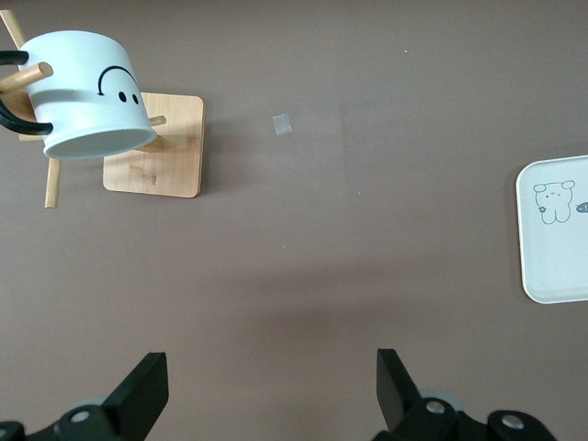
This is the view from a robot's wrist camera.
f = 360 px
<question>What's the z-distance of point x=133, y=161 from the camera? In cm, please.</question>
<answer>57.3cm.</answer>
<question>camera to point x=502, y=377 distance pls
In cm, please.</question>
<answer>56.6cm.</answer>
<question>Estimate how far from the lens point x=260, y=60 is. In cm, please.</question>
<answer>55.2cm.</answer>
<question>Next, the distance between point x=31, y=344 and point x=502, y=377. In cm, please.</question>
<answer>80.2cm.</answer>
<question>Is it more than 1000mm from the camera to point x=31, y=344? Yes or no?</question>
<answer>No.</answer>
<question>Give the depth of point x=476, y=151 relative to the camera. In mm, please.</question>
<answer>539mm.</answer>
